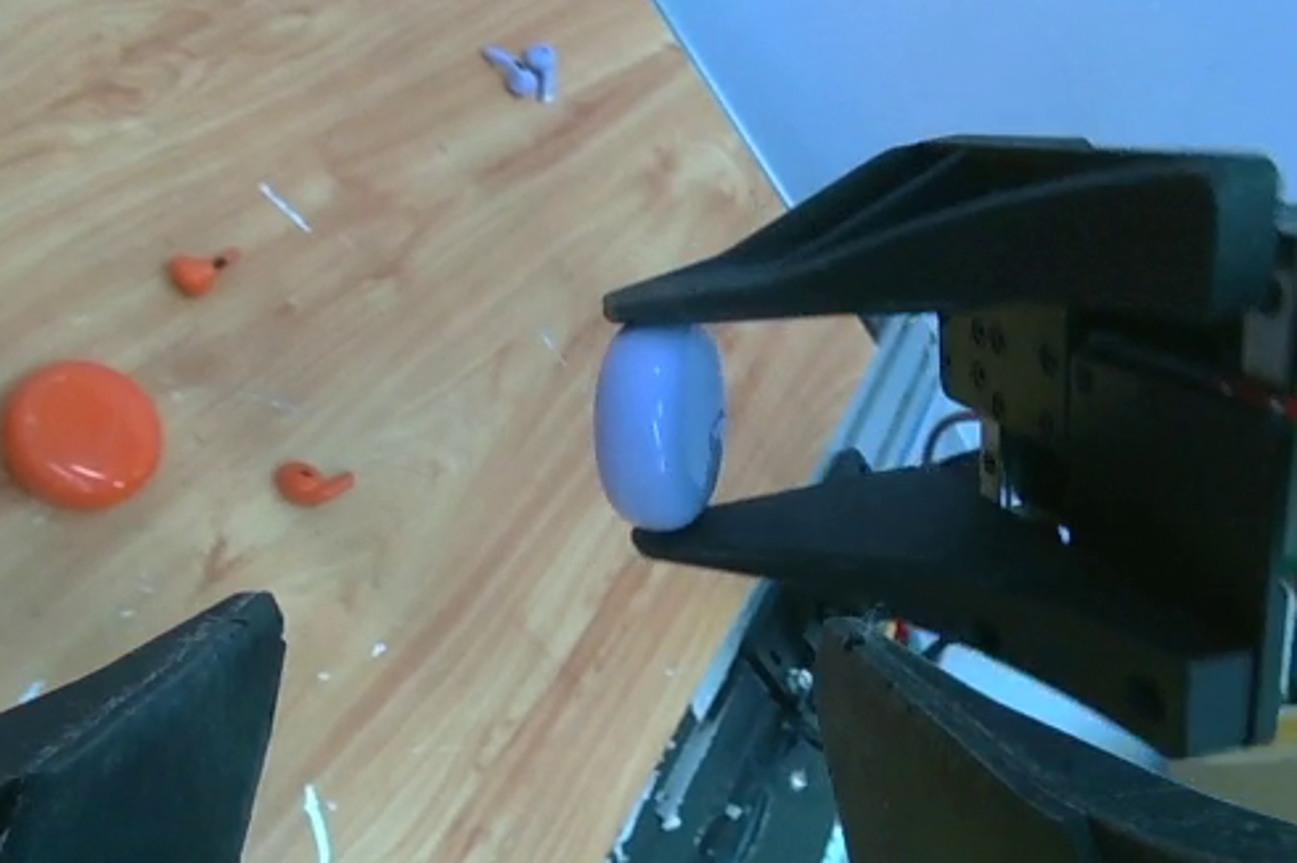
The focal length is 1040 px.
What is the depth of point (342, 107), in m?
0.469
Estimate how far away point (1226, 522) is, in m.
0.166
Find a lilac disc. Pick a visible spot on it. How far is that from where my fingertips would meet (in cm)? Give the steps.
Where the fingertips would meet: pixel (537, 620), depth ≈ 14.9 cm
Lilac disc: pixel (660, 422), depth ≈ 21.3 cm
Forward = object depth - fingertip depth = 21.3 - 14.9 = 6.4 cm
Right of the fingertips ≈ 2.5 cm
Down from the fingertips ≈ -3.3 cm
Distance = sqrt(forward^2 + right^2 + down^2) = sqrt(6.4^2 + 2.5^2 + (-3.3)^2) = 7.6 cm
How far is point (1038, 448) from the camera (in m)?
0.226
